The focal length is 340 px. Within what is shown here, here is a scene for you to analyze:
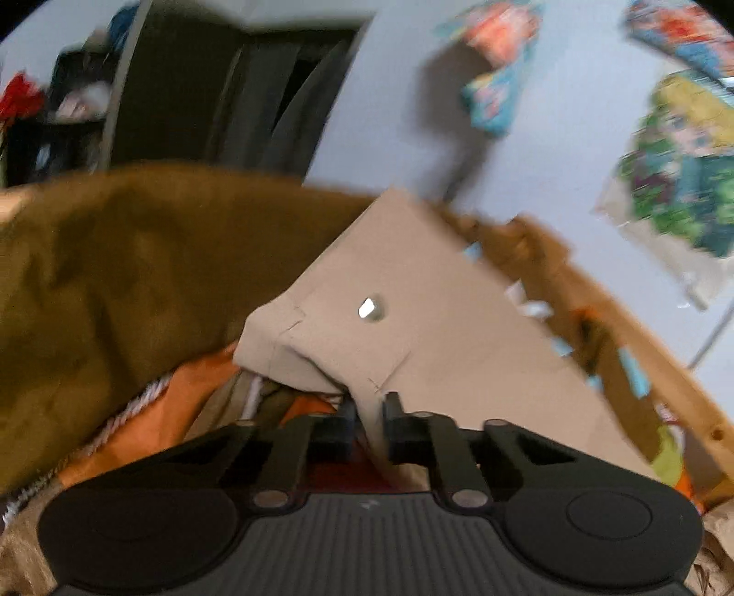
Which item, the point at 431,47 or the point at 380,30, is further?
the point at 380,30

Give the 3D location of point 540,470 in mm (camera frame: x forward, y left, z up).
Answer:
(65, -39, -35)

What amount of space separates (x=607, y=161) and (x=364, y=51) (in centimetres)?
68.4

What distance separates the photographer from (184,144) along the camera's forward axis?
1086 millimetres

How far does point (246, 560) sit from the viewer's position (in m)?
0.042

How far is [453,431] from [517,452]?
2.0cm

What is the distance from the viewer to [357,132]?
78.9cm

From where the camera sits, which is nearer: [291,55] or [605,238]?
[605,238]

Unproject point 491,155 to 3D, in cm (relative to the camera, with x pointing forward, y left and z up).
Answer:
(56.8, -23.1, 30.6)

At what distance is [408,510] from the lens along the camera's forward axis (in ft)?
0.185

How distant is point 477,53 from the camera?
524 millimetres

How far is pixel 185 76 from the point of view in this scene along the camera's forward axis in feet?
3.005

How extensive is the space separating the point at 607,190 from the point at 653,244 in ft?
0.382

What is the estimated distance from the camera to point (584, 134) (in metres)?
0.434

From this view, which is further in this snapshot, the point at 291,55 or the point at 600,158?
the point at 291,55

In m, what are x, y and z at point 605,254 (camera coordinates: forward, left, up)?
(0.456, -0.388, 0.102)

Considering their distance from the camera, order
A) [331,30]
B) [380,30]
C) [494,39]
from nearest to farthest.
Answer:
[494,39] → [380,30] → [331,30]

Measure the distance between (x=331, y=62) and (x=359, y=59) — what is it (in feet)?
0.431

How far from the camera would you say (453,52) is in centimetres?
56.1

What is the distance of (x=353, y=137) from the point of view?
2.628 feet

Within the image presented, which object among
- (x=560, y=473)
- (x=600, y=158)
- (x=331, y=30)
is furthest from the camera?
(x=331, y=30)

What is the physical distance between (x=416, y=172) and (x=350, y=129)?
0.260 metres
